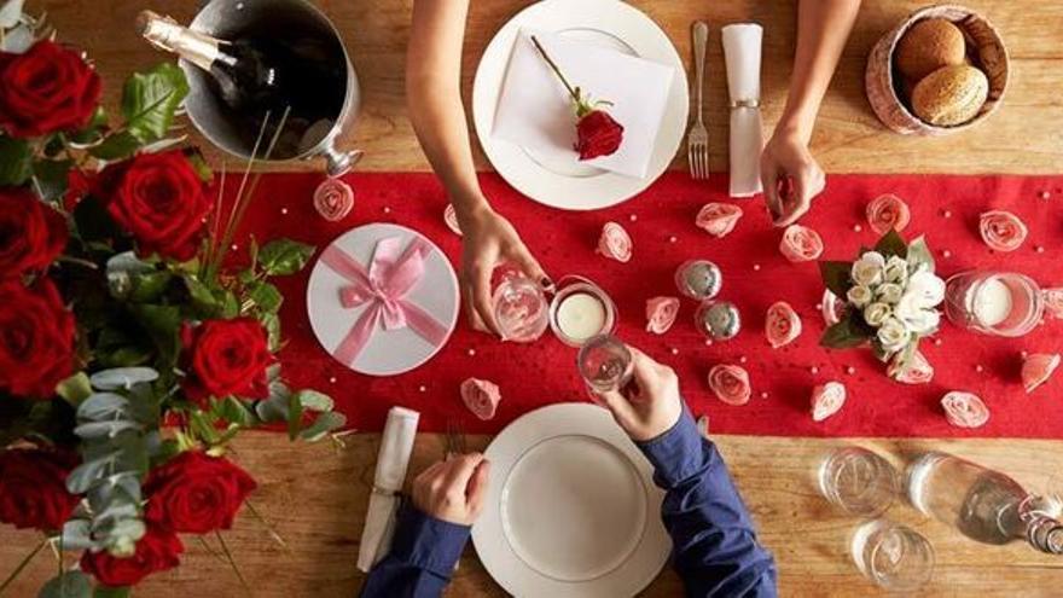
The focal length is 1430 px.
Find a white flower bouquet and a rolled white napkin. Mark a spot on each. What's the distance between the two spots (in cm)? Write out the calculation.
White flower bouquet: at (886, 301), depth ≈ 159.1 cm
Rolled white napkin: at (744, 105), depth ≈ 176.9 cm
Offset across the image ≈ 27.4 cm
Depth offset = 176.9 - 159.1 = 17.8 cm
Total distance = √(offset across the image² + depth offset²) = √(27.4² + 17.8²) = 32.7 cm
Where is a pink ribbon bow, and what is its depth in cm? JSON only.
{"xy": [383, 294], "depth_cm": 177.3}
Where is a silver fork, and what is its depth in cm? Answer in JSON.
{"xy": [700, 125], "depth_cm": 177.8}
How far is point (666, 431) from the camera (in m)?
1.671
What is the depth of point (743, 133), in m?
1.764
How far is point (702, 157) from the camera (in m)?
1.774
